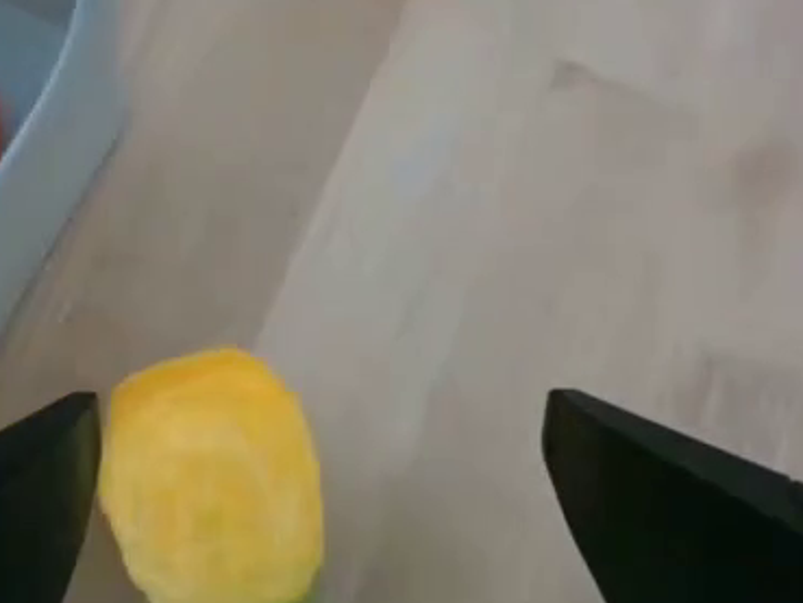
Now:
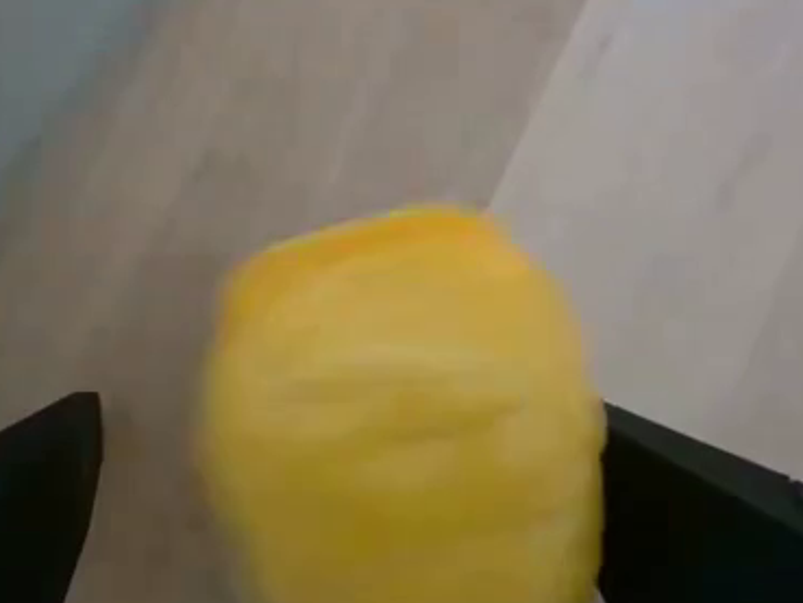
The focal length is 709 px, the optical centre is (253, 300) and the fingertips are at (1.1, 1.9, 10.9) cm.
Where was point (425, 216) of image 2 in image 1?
[214, 356]
